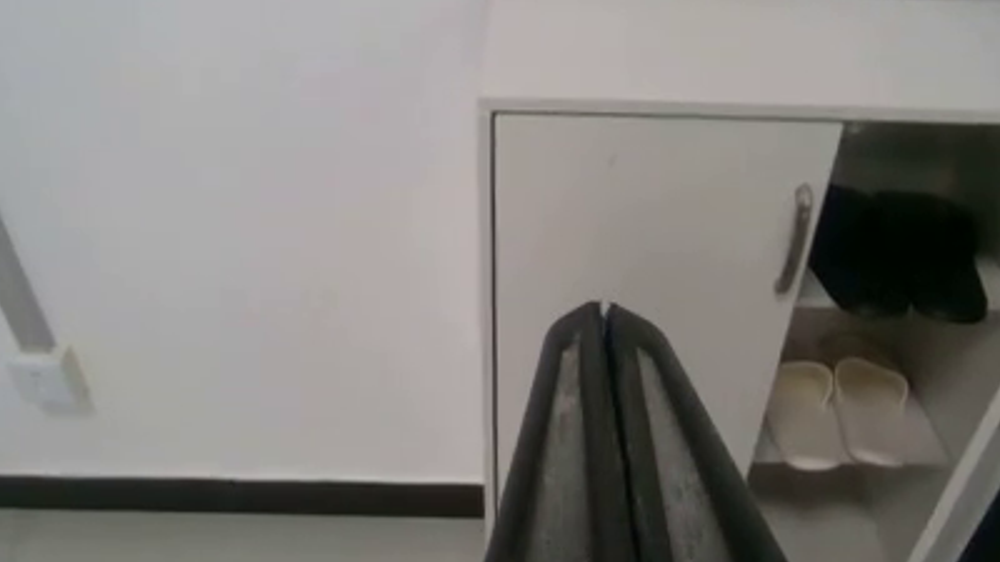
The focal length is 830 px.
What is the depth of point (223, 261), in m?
1.004
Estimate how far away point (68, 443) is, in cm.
119.9
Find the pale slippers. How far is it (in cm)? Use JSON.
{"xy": [856, 408], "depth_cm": 97.7}
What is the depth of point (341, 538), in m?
1.254
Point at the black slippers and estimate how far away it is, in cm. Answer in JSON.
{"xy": [903, 256], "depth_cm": 82.4}
